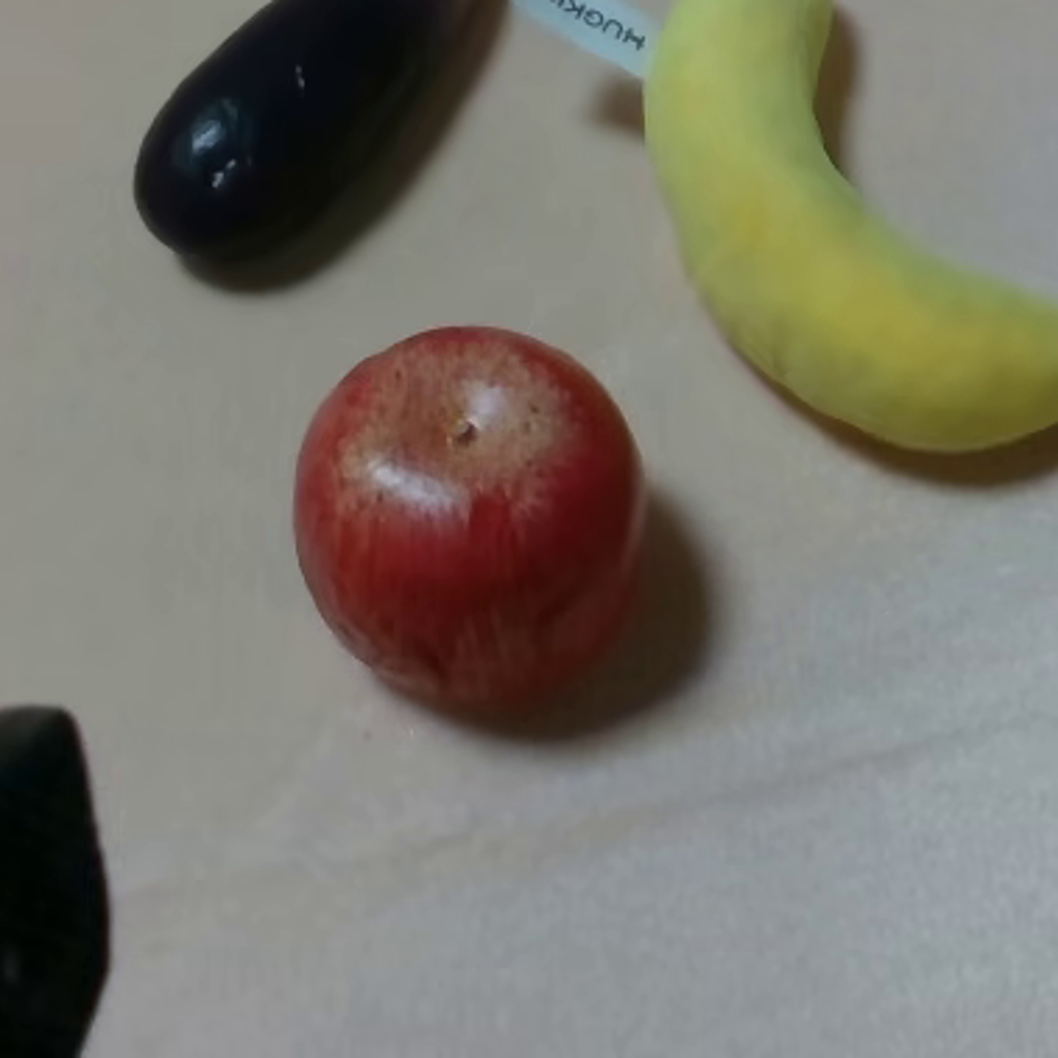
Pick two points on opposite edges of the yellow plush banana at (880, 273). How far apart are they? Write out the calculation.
True span ≈ 14.3 cm
Endpoints: (670, 16), (1017, 440)
Span in the image = √((1017 - 670)² + (440 - 16)²) = 548 px
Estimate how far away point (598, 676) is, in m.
0.38
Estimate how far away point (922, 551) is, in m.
0.40
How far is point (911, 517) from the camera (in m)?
0.41
